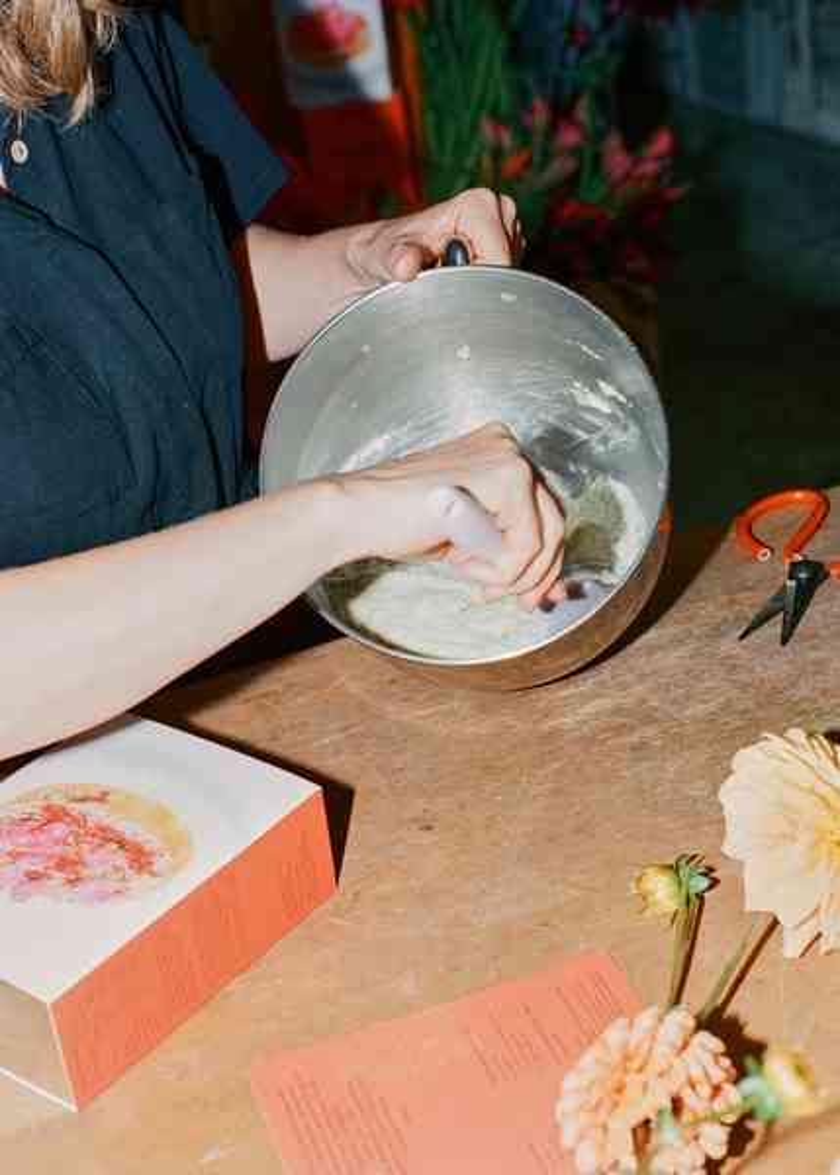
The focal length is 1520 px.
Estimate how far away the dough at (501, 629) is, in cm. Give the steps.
Opposite edges: (334, 628), (643, 518)
True span ≈ 21.9 cm
Apparent span = sqrt((643 - 334)^2 + (628 - 518)^2) = 328 px
Depth = focal length * true span / apparent span = 1520 * 21.9 / 328 = 101.5 cm
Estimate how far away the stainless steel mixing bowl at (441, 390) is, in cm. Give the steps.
Opposite edges: (481, 266), (481, 683)
True span ≈ 29.0 cm
Apparent span = 683 - 266 = 417 px
Depth = focal length * true span / apparent span = 1520 * 29.0 / 417 = 105.7 cm
